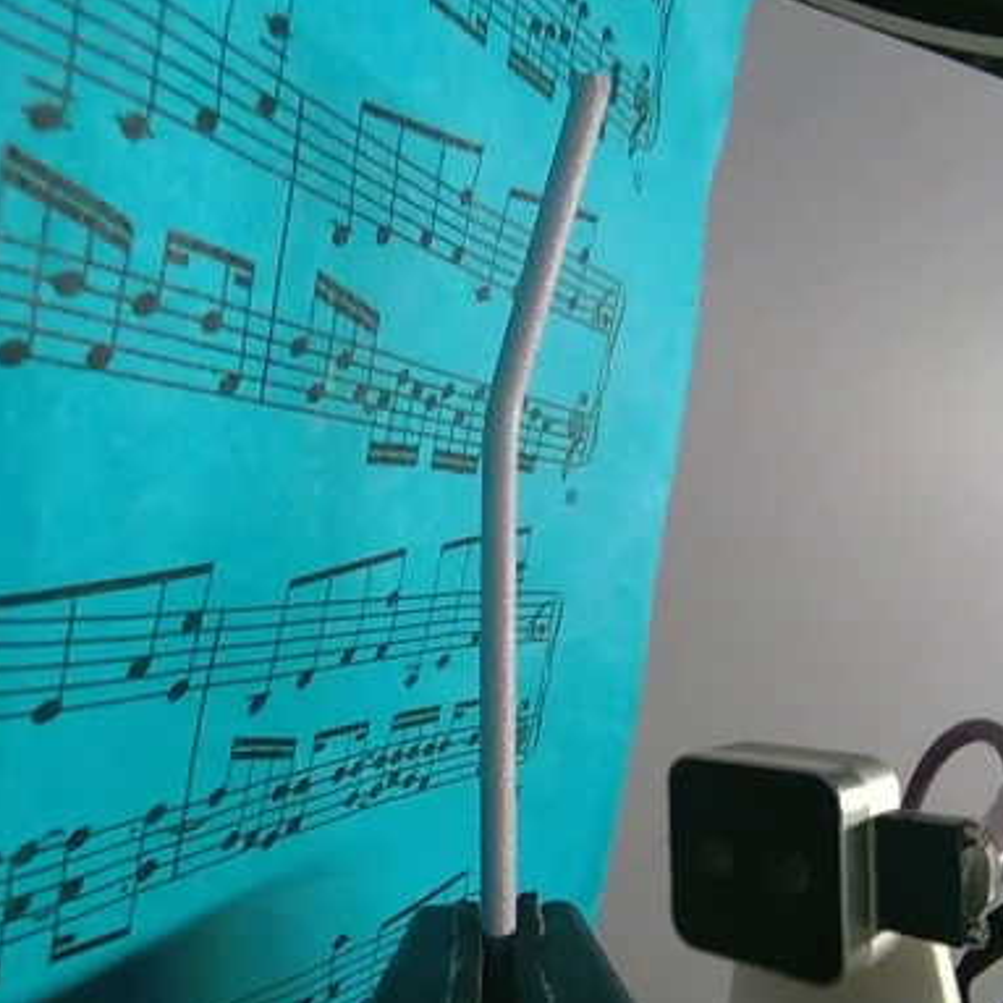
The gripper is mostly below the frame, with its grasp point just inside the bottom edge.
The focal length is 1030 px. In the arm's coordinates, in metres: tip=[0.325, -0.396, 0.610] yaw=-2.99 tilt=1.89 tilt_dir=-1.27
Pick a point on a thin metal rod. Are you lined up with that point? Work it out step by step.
Thin metal rod: pixel (496, 917)
Going straight down, the gripper lands at: (498, 961)
Gap right in the picture ≈ -0.003 m
Gap up in the picture ≈ -0.007 m (as if seen from straight overhead; perspective puts the point's pixel above the landing spot)
Picture right, in the arm's axes = (cos(yaw), sin(yaw)) = (cos(-2.99), sin(-2.99)) = (-0.989, -0.151)
Picture up, in the arm's axes = (-sin(yaw), cos(yaw)) = (0.151, -0.989)
Move = gap right × picture right + gap up × picture up = -0.003 × (-0.989, -0.151) + (-0.007) × (0.151, -0.989) = (0.002, 0.007) m
New position = tip + move = (0.325, -0.396) + (0.002, 0.007) = (0.327, -0.389) m
Length of the move = √(0.002² + 0.007²) = 0.007 m
Lined up (within 0.02 m)? 0.007 < 0.02, so yes
